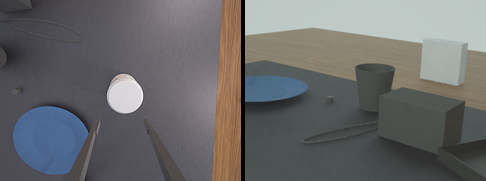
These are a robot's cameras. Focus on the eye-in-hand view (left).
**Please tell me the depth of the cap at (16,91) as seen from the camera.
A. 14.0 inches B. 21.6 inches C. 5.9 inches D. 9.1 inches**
A

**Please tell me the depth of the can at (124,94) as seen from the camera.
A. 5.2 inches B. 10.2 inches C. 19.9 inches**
B

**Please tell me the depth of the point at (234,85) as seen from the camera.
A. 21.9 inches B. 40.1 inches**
B

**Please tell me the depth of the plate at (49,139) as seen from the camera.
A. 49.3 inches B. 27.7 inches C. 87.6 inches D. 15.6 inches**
D

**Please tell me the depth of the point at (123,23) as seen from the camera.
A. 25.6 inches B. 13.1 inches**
B

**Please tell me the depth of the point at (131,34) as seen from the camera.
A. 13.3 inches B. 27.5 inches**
A

